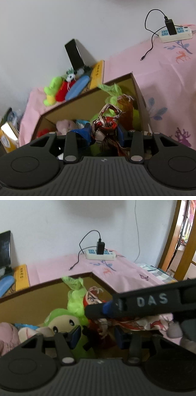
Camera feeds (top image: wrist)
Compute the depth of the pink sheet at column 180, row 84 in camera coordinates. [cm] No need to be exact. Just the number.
23

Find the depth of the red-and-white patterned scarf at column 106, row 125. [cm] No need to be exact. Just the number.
13

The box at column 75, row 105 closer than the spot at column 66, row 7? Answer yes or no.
yes

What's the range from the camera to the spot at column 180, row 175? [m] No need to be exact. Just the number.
0.03

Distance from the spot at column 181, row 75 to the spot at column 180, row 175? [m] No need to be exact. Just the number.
0.31

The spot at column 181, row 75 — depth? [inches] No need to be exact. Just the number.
10

